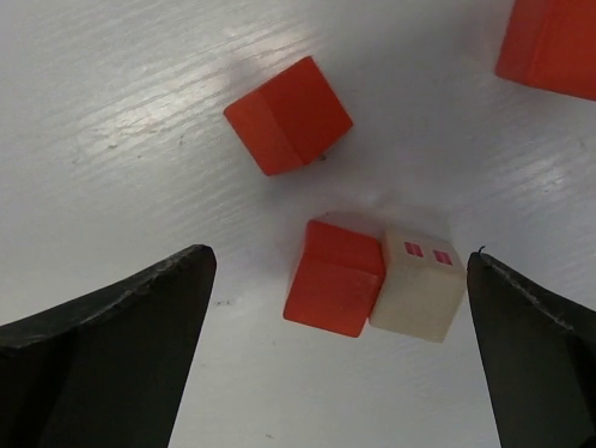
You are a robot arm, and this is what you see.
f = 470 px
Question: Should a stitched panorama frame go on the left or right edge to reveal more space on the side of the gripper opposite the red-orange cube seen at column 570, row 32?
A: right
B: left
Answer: B: left

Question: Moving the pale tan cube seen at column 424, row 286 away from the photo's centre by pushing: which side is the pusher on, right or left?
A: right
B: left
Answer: B: left

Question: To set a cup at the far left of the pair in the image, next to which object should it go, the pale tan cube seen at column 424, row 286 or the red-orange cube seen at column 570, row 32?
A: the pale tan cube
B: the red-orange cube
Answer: A: the pale tan cube

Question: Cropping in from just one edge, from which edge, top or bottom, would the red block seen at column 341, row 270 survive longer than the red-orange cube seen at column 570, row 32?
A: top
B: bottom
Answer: A: top

